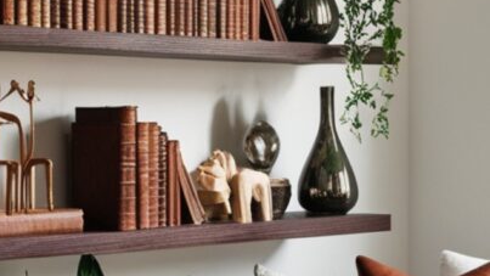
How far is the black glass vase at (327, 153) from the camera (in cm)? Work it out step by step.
Endpoints: (327, 86), (327, 216)
Actual span ≈ 37.1 cm
Span in pixels = 216 − 86 = 130 px
Focal length ≈ 1380 px
Distance = focal length × actual span ÷ span in pixels = 1380 × 37.1 ÷ 130 = 393.8 cm
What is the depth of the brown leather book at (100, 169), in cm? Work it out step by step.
Endpoints: (104, 107), (104, 231)
Actual span ≈ 30.6 cm
Span in pixels = 231 − 107 = 124 px
Distance = focal length × actual span ÷ span in pixels = 1380 × 30.6 ÷ 124 = 340.5 cm
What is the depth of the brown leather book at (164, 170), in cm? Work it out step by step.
Endpoints: (163, 131), (163, 226)
Actual span ≈ 24.1 cm
Span in pixels = 226 − 131 = 95 px
Distance = focal length × actual span ÷ span in pixels = 1380 × 24.1 ÷ 95 = 350.1 cm
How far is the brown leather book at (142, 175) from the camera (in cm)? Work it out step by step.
Endpoints: (143, 121), (143, 229)
Actual span ≈ 26.6 cm
Span in pixels = 229 − 121 = 108 px
Distance = focal length × actual span ÷ span in pixels = 1380 × 26.6 ÷ 108 = 339.9 cm
